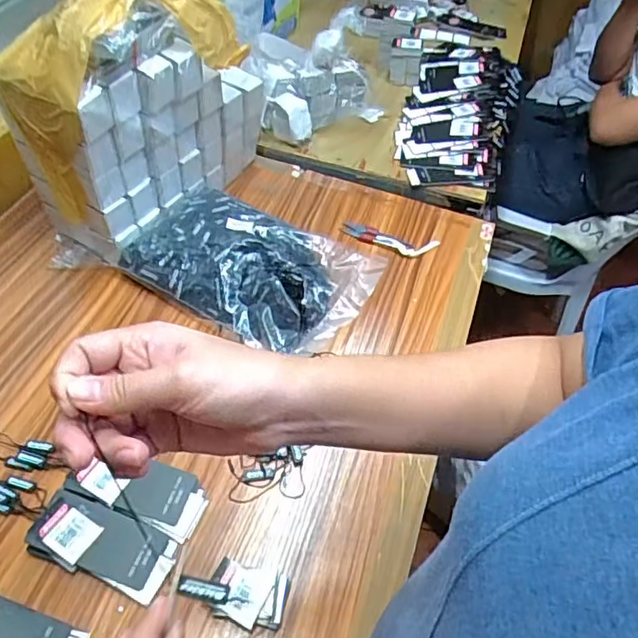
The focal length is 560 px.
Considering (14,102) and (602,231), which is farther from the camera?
(602,231)

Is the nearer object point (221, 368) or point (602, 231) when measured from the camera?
point (221, 368)

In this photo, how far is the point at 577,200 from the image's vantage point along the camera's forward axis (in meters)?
1.266

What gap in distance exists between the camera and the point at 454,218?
0.807m

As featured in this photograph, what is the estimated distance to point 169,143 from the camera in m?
0.658

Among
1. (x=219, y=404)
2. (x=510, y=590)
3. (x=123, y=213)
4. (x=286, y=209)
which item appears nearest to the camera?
(x=510, y=590)

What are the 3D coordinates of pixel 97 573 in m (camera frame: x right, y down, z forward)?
(-0.187, 0.214, 0.472)

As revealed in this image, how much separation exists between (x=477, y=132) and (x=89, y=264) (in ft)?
2.006

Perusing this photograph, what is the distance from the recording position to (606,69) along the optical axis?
1229mm

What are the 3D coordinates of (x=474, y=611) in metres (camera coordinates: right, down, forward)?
(0.062, 0.116, 0.223)

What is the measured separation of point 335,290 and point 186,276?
0.174 meters

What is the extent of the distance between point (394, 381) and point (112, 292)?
0.461 metres

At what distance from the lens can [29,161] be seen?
634 mm

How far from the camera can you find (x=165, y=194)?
0.701 metres

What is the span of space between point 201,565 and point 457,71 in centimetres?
90.6

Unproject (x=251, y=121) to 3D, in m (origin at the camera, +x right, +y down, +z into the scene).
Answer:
(-0.095, -0.277, 0.786)

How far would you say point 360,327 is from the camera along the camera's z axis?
2.208 feet

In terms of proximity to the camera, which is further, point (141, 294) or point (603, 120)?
point (603, 120)

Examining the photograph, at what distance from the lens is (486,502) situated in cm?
24.2

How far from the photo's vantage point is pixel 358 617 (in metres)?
0.475

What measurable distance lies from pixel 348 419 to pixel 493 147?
2.329 feet

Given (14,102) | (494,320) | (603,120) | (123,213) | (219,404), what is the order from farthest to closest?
(494,320) → (603,120) → (123,213) → (14,102) → (219,404)
